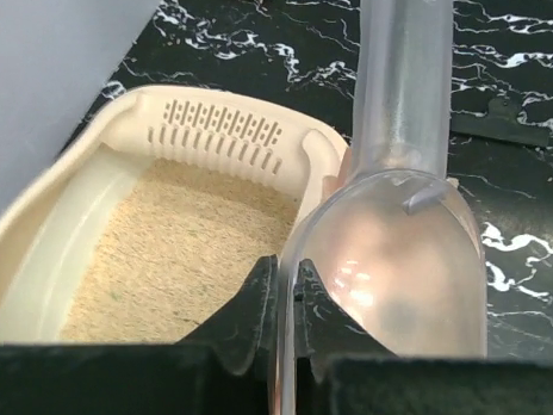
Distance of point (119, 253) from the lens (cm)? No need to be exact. 49
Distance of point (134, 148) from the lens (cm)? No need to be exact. 46
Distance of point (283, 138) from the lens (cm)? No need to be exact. 42
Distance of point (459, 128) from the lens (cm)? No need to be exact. 50
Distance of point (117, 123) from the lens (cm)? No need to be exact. 45
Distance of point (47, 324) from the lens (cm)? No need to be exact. 47
